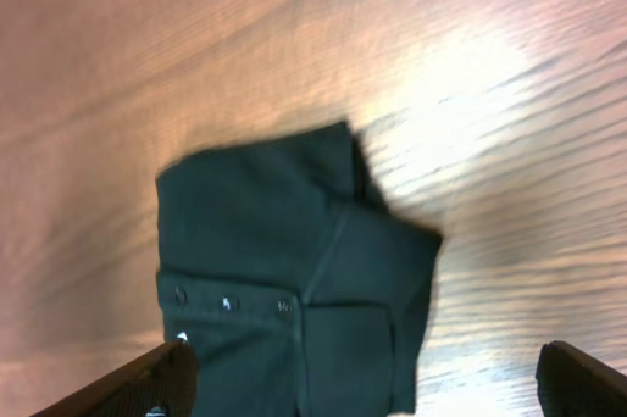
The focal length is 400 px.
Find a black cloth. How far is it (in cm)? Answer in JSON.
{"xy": [294, 274], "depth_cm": 25.7}
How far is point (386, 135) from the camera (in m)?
0.28
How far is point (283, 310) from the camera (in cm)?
25.7
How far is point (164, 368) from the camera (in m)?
0.08
